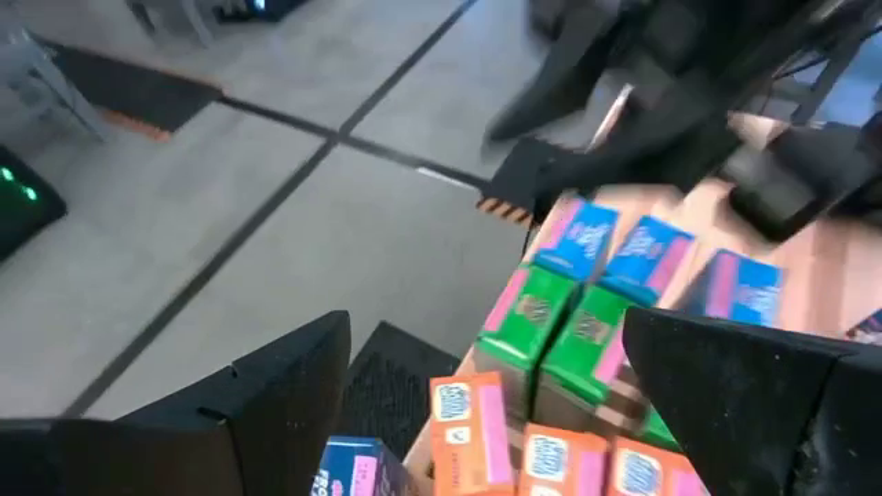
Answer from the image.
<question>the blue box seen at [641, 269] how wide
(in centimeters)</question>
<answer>About 3.8 cm.</answer>
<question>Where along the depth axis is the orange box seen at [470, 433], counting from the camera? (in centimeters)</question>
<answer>Depth: 25.7 cm.</answer>
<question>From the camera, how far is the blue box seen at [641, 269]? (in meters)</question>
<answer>The blue box seen at [641, 269] sits about 0.308 m away.</answer>
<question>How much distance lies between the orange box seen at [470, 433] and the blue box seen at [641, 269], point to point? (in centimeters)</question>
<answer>It's about 16.1 cm.</answer>
